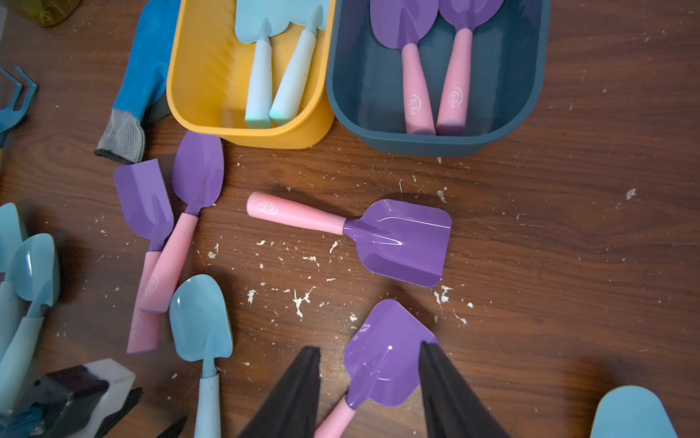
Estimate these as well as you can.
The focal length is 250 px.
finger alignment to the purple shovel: 22 mm right, 133 mm down
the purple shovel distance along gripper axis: 90 mm
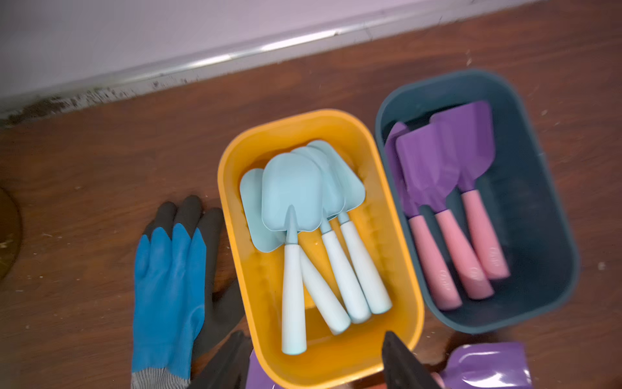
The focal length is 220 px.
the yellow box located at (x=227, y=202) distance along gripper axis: 137 mm
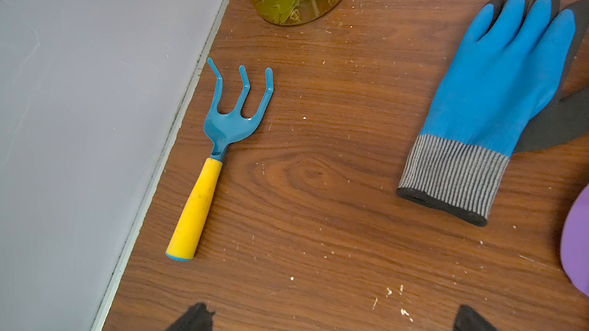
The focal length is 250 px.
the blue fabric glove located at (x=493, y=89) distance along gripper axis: 179 mm
